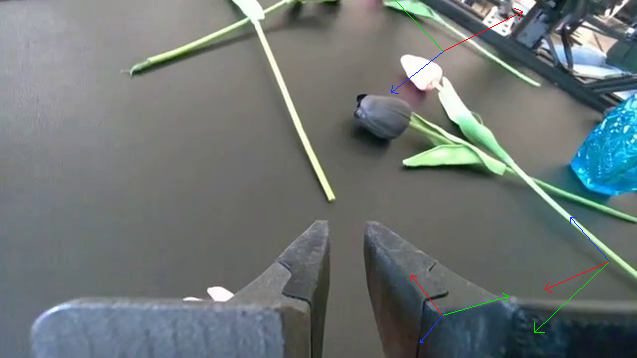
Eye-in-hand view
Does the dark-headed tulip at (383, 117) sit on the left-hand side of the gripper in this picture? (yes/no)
No
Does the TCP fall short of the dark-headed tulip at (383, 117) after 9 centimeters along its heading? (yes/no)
Yes
